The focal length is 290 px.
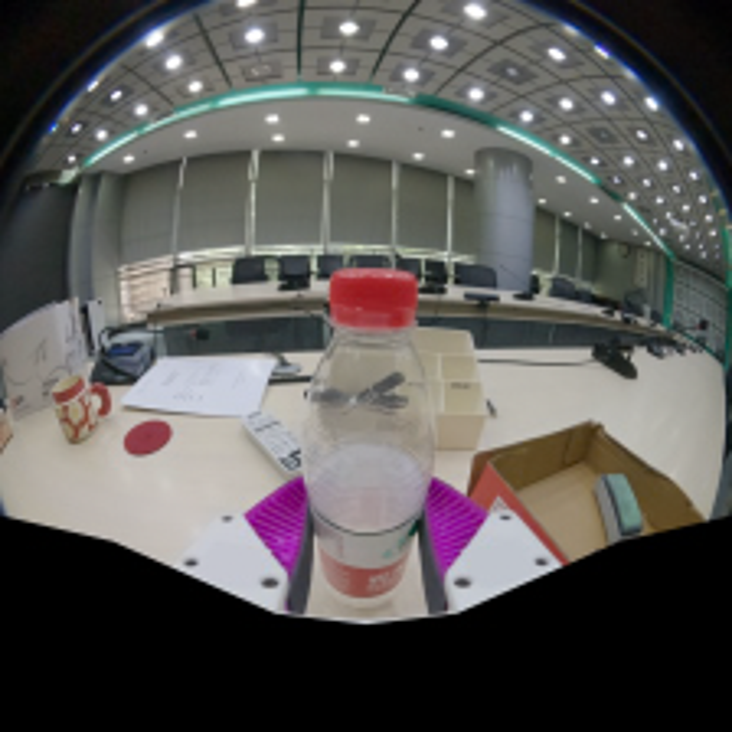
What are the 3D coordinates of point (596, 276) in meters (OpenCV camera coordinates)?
(7.513, -2.901, 6.691)

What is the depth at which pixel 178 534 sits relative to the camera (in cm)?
19.2

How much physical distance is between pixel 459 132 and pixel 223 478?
440.7 cm

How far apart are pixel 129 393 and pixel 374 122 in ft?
13.522

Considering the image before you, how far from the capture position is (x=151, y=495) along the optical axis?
0.227 metres

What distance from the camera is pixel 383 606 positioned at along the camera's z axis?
16.1 centimetres

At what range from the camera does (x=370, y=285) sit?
8.3 centimetres

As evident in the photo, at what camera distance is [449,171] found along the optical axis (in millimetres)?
4598

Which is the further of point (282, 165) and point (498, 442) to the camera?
point (282, 165)

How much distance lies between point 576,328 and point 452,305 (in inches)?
52.01

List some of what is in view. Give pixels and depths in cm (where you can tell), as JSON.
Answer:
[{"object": "pale box", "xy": [452, 387], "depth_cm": 38.5}, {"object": "pale table", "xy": [132, 475]}, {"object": "open cardboard box", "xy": [583, 498], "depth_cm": 24.1}, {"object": "clear plastic bottle", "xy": [367, 442]}, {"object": "red lid", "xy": [148, 436], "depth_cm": 32.1}, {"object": "white mug", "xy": [80, 406]}]

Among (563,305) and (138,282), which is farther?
(138,282)

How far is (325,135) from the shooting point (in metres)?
3.225

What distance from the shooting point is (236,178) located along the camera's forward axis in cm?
363.1

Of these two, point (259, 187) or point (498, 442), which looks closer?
point (498, 442)

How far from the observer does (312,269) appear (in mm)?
4560

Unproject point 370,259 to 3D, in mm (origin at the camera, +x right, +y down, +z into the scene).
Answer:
(53, -1814, 4731)

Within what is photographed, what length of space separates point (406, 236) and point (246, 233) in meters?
2.969
